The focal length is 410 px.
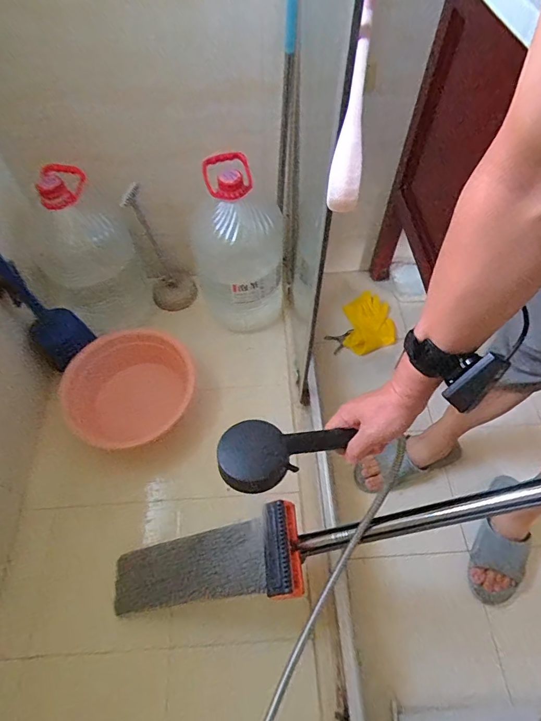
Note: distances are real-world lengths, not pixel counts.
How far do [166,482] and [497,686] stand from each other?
2.751ft

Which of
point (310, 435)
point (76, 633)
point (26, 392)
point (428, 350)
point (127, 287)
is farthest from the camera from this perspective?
point (127, 287)

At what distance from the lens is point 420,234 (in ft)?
3.545

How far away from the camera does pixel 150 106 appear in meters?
0.907

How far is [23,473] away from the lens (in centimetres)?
102.7

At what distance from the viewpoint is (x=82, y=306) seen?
114.9 cm

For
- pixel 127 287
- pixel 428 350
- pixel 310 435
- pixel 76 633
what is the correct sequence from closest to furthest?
pixel 428 350 → pixel 310 435 → pixel 76 633 → pixel 127 287

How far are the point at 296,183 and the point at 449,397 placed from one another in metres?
0.767

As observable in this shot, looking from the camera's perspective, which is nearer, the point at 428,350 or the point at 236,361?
the point at 428,350

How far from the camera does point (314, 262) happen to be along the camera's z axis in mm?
1159

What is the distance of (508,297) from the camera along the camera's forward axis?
0.386 m

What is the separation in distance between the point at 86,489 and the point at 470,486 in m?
0.977

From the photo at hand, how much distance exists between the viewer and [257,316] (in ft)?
3.945

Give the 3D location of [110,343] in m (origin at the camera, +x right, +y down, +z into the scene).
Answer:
(-0.446, -0.047, 1.143)

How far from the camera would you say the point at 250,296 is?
3.645 ft

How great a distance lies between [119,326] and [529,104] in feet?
3.873

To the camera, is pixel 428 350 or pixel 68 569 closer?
pixel 428 350

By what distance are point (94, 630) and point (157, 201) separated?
103.1cm

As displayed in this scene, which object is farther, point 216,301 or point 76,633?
point 216,301

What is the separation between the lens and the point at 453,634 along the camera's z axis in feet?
2.922

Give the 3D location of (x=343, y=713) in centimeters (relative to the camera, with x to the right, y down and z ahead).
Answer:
(12.8, 62.4, 72.3)

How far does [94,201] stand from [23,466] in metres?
0.691

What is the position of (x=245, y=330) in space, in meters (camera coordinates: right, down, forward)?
(-0.075, -0.091, 1.238)
